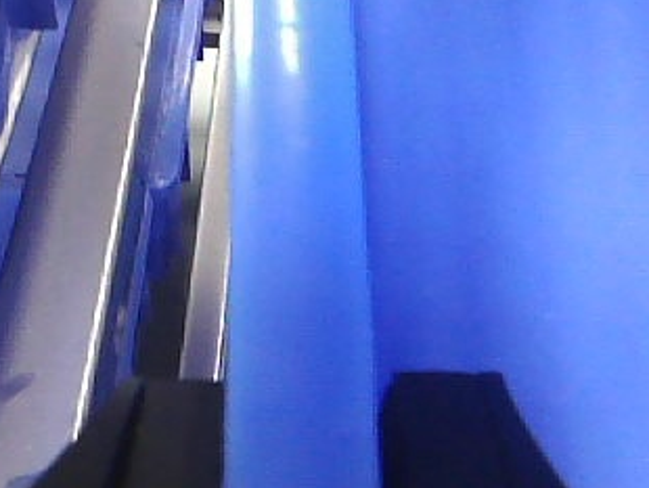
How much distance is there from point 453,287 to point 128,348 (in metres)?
0.133

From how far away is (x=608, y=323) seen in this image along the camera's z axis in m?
0.268

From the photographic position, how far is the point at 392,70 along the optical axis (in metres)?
0.303

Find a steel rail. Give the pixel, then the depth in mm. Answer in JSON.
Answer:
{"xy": [118, 105], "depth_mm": 385}

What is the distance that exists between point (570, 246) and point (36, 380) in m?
0.164

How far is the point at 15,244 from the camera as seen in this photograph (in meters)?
0.349

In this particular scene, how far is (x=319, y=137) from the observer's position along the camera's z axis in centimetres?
11.0

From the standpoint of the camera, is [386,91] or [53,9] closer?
[386,91]

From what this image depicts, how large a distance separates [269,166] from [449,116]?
19.1cm

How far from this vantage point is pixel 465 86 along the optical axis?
11.73 inches

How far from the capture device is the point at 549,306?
26.4 centimetres

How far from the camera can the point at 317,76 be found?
0.108 meters

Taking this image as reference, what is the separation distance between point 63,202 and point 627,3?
0.643ft

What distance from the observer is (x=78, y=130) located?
0.377 m

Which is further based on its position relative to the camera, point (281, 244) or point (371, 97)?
point (371, 97)

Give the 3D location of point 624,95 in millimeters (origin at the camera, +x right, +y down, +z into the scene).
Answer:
(85, -42, 296)

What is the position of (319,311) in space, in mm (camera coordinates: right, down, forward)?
(-1, 6, 102)

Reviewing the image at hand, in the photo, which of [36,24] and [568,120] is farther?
[36,24]
